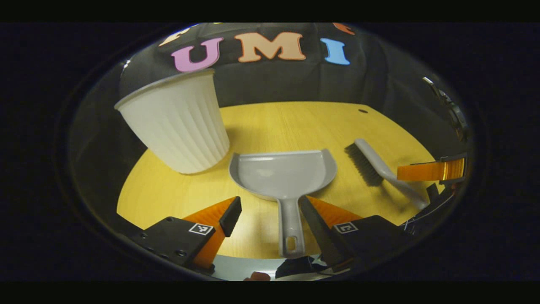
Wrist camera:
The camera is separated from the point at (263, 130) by 0.357 m.
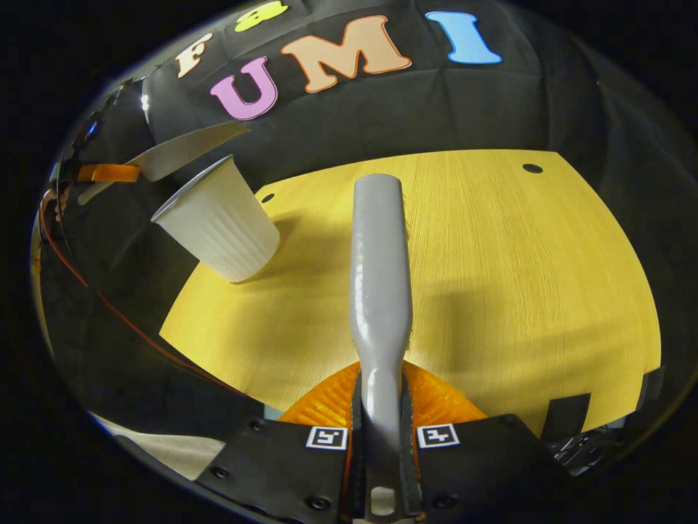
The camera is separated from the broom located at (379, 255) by 0.114 m.
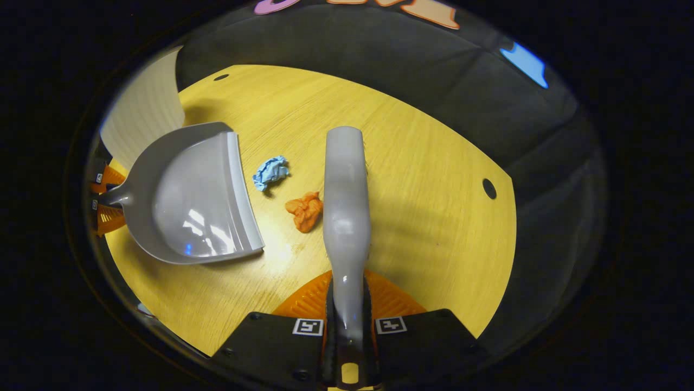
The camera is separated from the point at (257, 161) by 0.200 m.
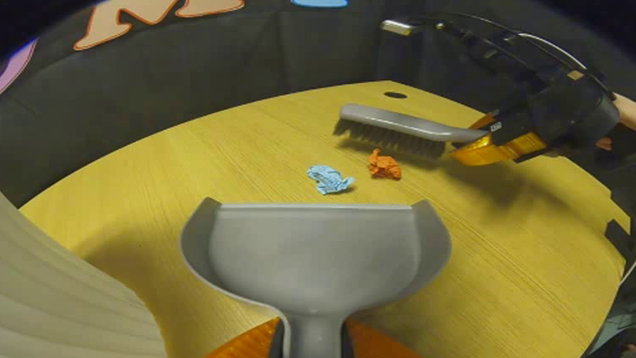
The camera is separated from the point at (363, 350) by 0.089 m.
